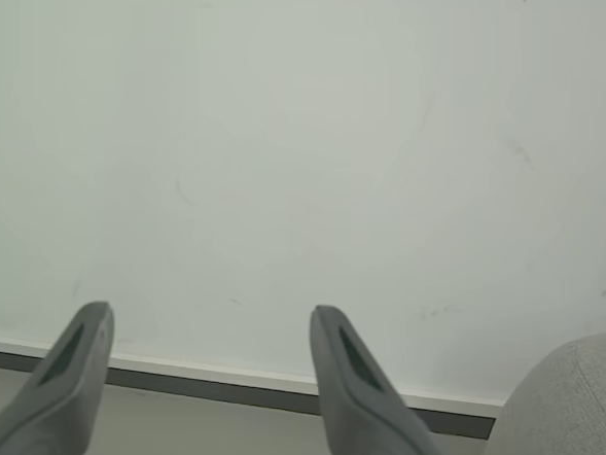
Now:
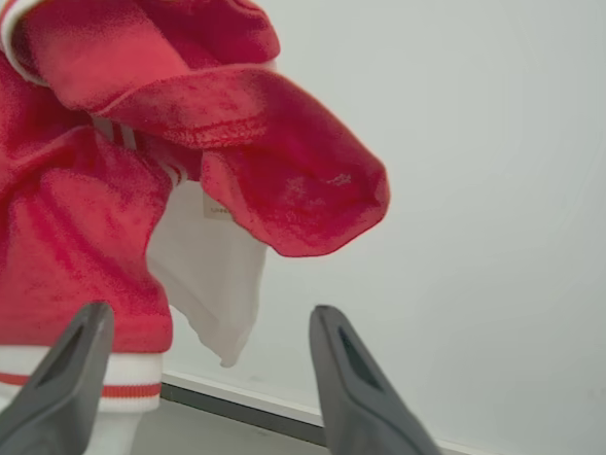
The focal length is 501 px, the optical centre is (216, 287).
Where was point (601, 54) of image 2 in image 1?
out of view
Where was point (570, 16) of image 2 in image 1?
out of view
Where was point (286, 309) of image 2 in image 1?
[144, 258]
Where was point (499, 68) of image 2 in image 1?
[327, 7]
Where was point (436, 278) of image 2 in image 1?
[282, 217]
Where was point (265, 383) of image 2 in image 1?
[130, 335]
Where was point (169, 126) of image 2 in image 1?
moved
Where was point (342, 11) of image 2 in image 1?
out of view
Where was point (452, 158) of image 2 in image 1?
[289, 98]
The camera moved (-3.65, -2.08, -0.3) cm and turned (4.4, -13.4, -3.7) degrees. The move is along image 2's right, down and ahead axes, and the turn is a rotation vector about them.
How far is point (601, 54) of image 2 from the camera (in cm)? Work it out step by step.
Same point in image 1: out of view, so can't triangulate
Depth ~ 49.1 cm
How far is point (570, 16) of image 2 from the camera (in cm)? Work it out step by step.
Same point in image 1: out of view, so can't triangulate
Depth ~ 49.3 cm
